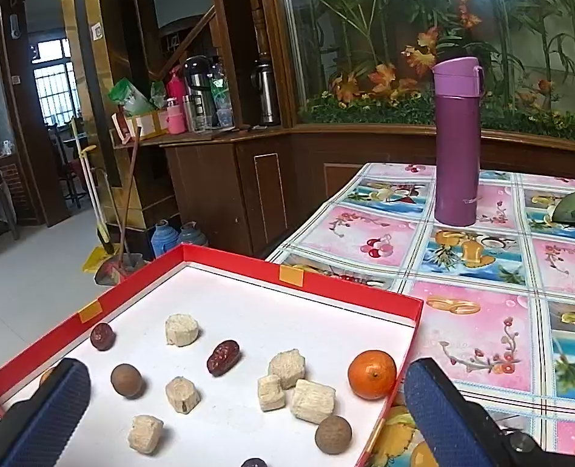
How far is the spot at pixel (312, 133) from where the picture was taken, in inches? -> 56.6 in
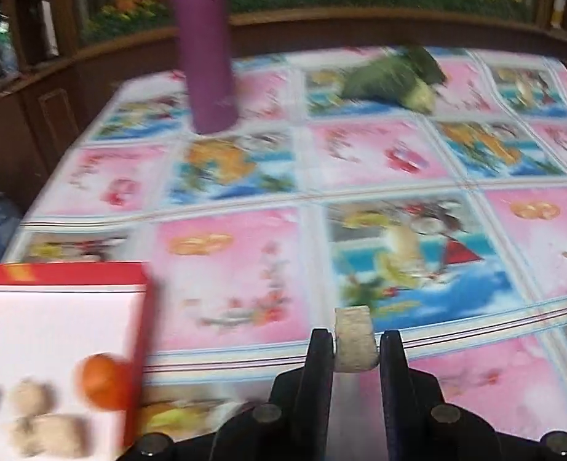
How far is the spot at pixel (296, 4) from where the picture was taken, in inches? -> 43.5 in
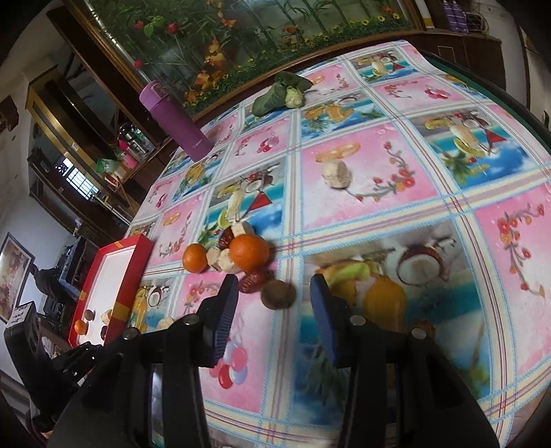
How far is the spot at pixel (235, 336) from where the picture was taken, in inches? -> 5.7 in
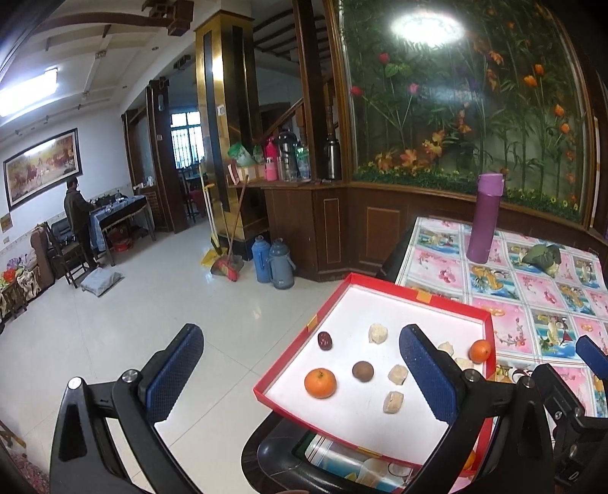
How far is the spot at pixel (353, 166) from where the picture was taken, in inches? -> 55.7 in
